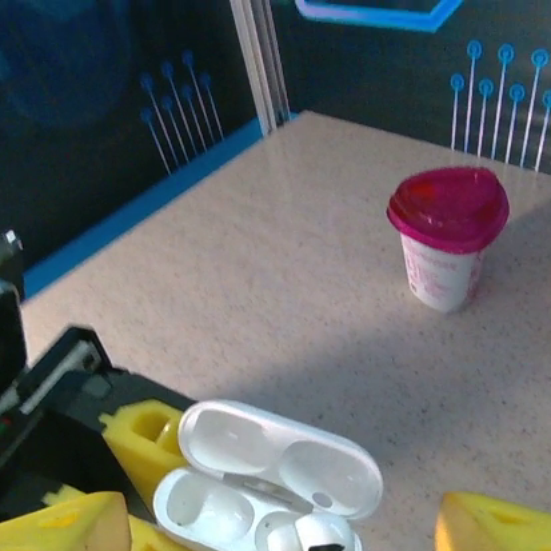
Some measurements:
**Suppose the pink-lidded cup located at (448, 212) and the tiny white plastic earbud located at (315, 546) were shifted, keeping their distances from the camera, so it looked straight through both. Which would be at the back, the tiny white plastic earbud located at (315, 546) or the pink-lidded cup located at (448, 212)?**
the pink-lidded cup

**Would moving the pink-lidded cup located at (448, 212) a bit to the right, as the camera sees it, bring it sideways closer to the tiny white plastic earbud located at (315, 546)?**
no

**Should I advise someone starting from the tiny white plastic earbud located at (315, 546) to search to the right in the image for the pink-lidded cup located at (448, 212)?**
yes

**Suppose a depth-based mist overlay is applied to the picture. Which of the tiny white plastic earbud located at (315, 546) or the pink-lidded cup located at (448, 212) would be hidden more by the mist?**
the pink-lidded cup

